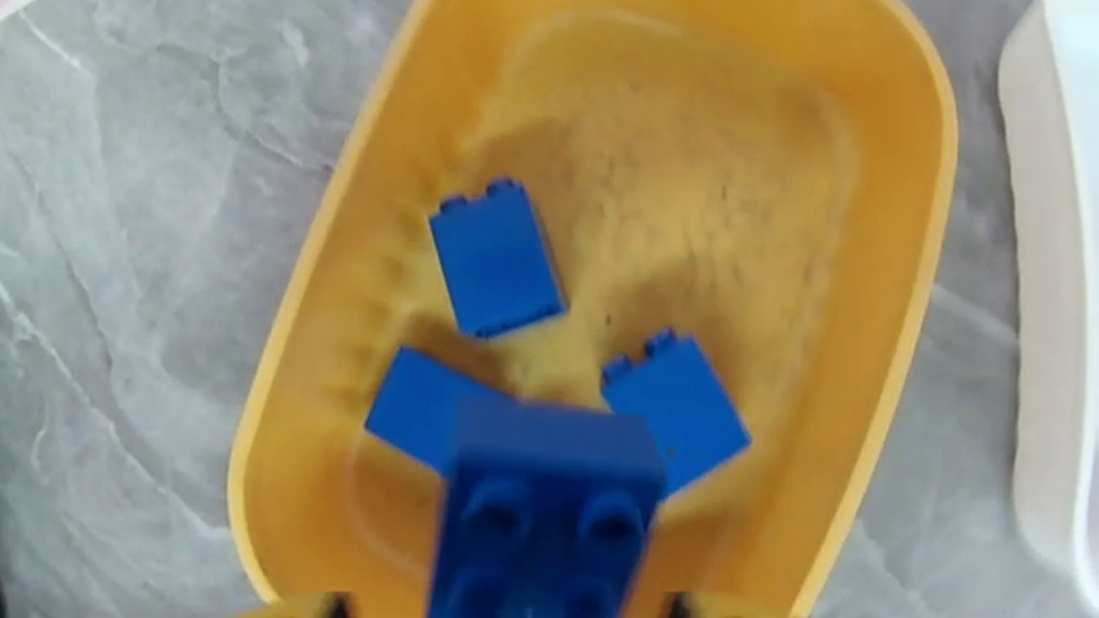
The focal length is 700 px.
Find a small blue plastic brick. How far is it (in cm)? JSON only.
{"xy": [492, 247], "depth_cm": 21.0}
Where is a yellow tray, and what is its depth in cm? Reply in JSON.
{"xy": [720, 110], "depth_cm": 23.4}
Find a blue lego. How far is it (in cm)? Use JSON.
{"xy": [674, 388], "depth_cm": 19.6}
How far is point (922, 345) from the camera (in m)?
0.215
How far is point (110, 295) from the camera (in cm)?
27.2
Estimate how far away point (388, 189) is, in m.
0.210
